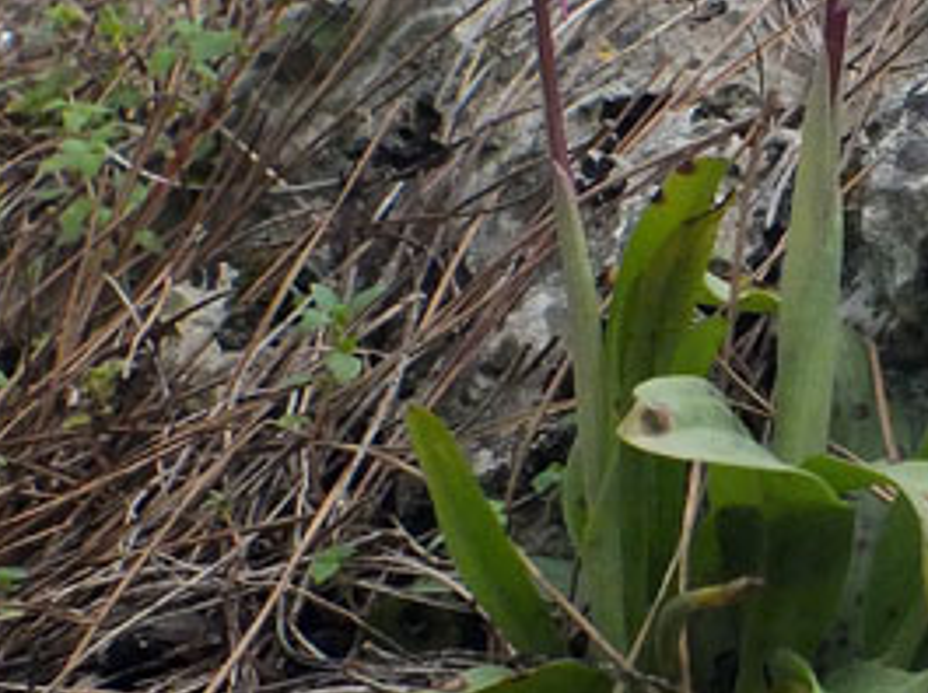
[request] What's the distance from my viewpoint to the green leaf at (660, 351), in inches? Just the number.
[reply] 25.3
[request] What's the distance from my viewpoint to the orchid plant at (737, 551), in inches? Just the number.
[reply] 24.5
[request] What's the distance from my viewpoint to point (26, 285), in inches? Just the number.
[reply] 31.0
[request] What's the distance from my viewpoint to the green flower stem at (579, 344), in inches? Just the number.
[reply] 24.5
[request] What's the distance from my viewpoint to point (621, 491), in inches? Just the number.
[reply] 24.4
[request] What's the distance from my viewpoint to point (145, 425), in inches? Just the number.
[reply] 28.5
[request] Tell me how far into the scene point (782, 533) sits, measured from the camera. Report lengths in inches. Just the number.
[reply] 24.3
